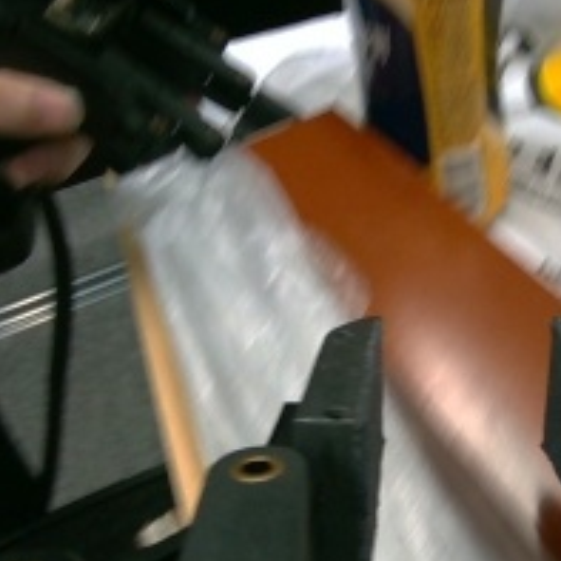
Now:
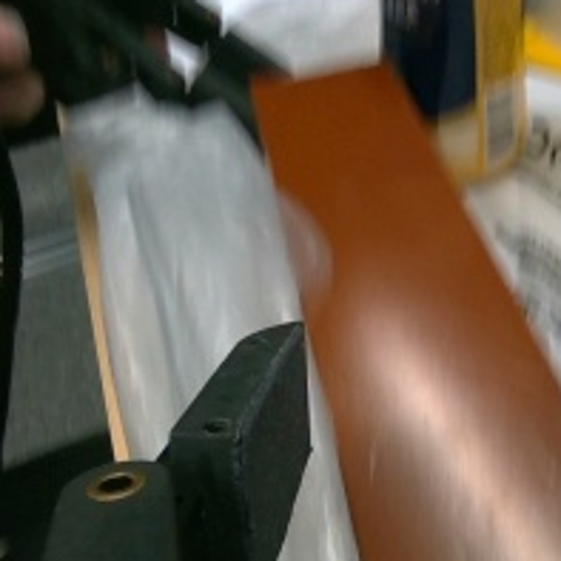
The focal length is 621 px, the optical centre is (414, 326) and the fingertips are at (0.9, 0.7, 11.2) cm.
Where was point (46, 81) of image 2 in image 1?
[95, 143]
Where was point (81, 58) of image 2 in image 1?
[130, 122]
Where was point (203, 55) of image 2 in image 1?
[236, 115]
